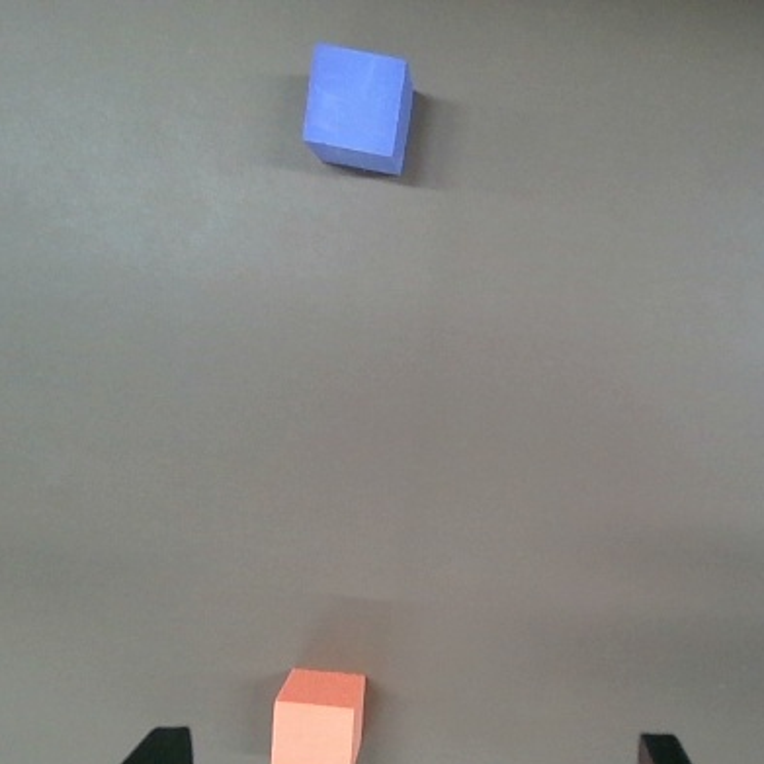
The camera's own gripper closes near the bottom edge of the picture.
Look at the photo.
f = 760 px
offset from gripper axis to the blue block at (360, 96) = left by 0.06 m / up by 0.26 m
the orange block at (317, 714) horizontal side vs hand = left
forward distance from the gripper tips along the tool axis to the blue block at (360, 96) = 0.35 m
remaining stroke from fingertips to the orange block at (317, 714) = 0.39 m
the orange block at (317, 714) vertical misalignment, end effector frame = down by 0.17 m
